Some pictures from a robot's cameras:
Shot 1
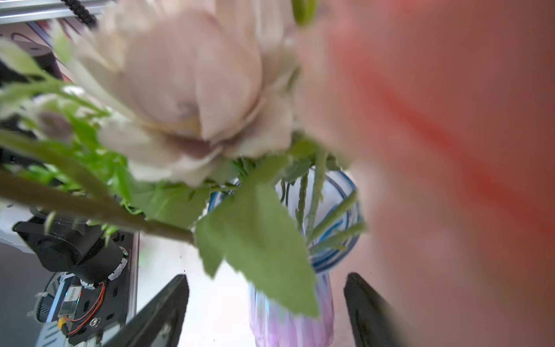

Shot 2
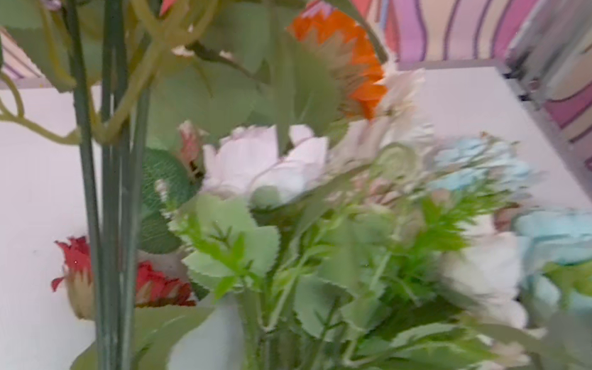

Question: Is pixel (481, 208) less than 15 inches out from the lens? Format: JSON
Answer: {"estimate": true}

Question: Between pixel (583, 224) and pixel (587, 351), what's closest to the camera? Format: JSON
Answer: {"estimate": "pixel (587, 351)"}

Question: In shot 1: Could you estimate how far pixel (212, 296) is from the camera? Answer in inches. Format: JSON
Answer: {"estimate_in": 11.7}

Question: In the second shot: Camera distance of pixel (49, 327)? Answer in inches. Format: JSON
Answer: {"estimate_in": 11.1}

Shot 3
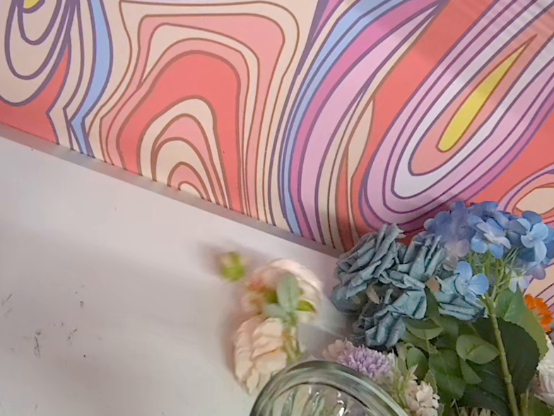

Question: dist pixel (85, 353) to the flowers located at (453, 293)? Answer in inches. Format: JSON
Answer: {"estimate_in": 15.3}

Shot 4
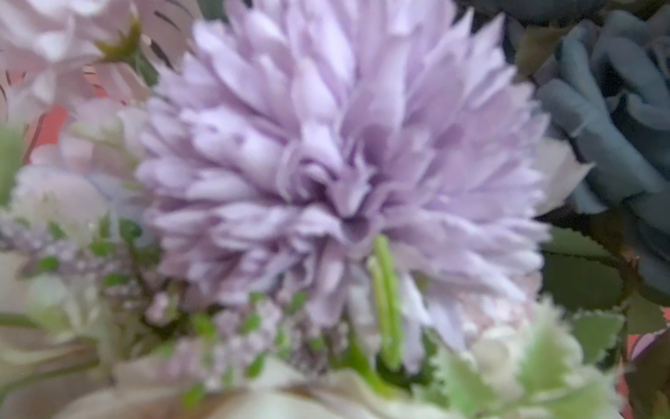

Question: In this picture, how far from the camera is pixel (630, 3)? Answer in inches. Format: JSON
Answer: {"estimate_in": 5.2}

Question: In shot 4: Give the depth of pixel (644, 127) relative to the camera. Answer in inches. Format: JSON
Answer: {"estimate_in": 4.4}

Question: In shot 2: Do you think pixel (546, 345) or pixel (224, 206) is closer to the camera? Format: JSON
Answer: {"estimate": "pixel (224, 206)"}

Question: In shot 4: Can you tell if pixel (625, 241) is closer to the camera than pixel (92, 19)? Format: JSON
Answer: {"estimate": false}

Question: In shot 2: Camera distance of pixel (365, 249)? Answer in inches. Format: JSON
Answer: {"estimate_in": 8.7}

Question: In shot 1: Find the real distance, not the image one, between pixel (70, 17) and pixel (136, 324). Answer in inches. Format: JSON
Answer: {"estimate_in": 22.4}

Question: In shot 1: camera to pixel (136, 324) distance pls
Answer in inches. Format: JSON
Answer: {"estimate_in": 2.6}

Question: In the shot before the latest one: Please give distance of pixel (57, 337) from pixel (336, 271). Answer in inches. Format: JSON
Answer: {"estimate_in": 12.3}

